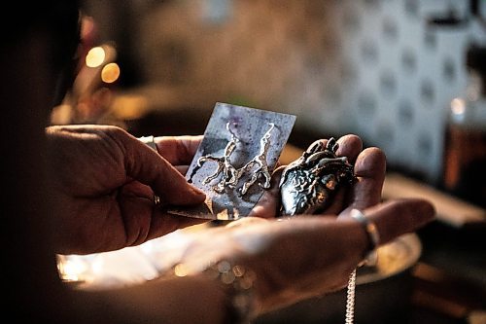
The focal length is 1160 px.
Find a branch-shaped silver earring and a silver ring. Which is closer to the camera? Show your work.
Branch-shaped silver earring: at (260, 163), depth ≈ 67.1 cm
Silver ring: at (370, 234), depth ≈ 56.3 cm
Comparison: 56.3 < 67.1
Answer: silver ring
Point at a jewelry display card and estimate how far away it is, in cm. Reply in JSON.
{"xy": [236, 160], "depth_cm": 68.3}
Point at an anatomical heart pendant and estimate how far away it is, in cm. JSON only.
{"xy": [314, 179], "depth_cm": 64.0}
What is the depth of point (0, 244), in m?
0.484
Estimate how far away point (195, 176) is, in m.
0.695
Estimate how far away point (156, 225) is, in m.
0.683
